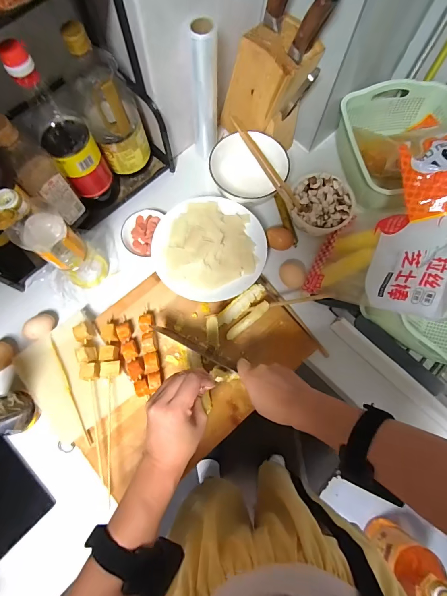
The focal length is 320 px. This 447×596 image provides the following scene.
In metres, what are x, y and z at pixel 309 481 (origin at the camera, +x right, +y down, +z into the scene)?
(0.332, 0.707, 1.230)

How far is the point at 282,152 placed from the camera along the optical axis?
0.620 m

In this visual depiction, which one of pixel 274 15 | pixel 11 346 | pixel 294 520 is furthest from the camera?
pixel 11 346

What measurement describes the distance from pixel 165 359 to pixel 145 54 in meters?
0.472

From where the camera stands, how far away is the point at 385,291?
19.21 inches

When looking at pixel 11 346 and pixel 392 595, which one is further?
pixel 11 346

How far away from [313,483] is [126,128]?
1312 mm

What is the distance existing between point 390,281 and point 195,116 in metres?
0.458

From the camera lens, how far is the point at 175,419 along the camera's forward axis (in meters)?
0.334

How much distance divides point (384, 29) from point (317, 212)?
0.432m

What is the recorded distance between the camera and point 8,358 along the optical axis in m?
0.554

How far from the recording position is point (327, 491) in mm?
1212

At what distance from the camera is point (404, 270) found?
19.50 inches

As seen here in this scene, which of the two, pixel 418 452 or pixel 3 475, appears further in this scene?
pixel 3 475

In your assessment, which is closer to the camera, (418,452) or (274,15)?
(418,452)

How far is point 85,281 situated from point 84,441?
0.284m

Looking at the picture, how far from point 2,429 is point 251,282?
458mm

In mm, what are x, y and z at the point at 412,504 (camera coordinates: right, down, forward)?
(168, 183, 283)

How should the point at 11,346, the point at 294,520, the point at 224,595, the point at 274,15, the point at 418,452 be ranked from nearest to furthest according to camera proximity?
the point at 418,452
the point at 224,595
the point at 294,520
the point at 274,15
the point at 11,346

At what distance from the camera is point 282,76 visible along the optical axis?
0.502m

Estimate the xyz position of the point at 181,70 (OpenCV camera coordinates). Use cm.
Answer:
(-7.0, -37.5, 52.7)

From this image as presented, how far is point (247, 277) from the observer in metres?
0.577

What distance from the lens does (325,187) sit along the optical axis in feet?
1.946
